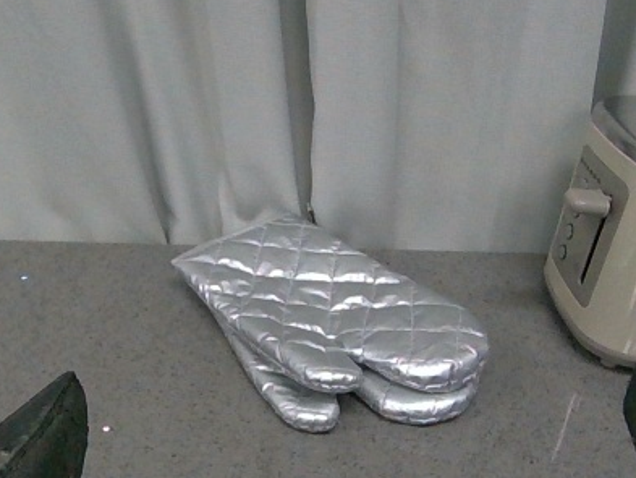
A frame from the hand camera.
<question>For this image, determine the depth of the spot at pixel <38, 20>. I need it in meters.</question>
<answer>0.56 m</answer>
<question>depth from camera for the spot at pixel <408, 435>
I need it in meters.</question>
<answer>0.47 m</answer>
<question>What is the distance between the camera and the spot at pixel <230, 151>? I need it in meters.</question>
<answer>0.63 m</answer>
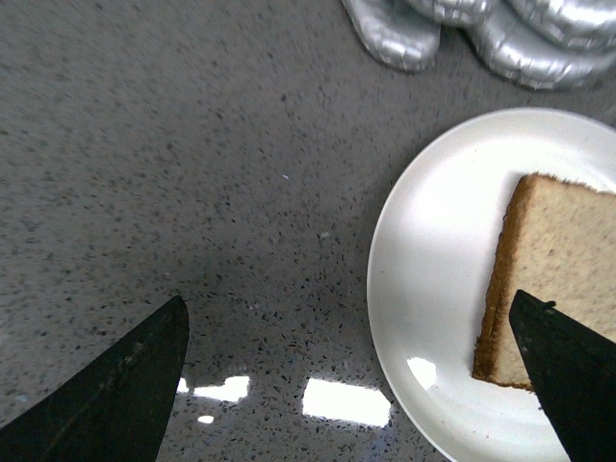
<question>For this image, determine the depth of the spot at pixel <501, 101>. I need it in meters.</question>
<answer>0.22 m</answer>
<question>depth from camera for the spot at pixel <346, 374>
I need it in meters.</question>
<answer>0.19 m</answer>
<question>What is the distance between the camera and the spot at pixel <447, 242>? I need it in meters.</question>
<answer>0.20 m</answer>
